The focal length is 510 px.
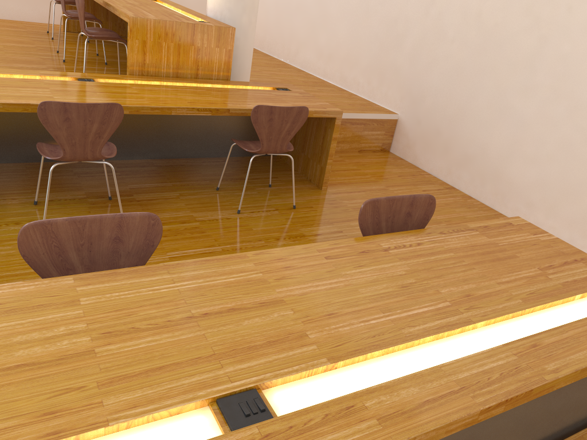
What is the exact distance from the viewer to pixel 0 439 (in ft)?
2.87

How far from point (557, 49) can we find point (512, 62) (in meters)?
0.35

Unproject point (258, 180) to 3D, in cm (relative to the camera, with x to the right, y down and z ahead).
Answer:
(-26, -29, 375)

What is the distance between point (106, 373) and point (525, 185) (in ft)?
11.5

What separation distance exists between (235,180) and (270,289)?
234cm

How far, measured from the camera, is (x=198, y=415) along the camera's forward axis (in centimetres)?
101

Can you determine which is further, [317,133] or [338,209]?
[317,133]

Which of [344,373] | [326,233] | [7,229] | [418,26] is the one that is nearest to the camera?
[344,373]

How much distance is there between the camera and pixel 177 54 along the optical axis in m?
3.60

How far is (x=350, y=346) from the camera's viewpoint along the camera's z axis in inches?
49.2

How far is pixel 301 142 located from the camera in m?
3.98

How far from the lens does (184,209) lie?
10.3 ft

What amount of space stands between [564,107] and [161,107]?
8.76 feet

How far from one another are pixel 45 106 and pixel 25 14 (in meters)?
4.73

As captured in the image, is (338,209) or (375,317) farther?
(338,209)

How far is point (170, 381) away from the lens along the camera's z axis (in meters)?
1.05

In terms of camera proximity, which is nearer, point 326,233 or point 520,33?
point 326,233

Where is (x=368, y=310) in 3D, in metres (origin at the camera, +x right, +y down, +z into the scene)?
(0.21, 0.25, 1.40)

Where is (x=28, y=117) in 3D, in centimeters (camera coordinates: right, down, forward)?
(-170, -66, 326)

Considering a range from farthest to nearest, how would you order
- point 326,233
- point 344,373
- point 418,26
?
point 418,26 > point 326,233 > point 344,373

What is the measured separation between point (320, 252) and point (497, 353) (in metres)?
0.61

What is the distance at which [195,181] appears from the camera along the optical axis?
11.6ft

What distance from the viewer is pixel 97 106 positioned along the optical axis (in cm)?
246
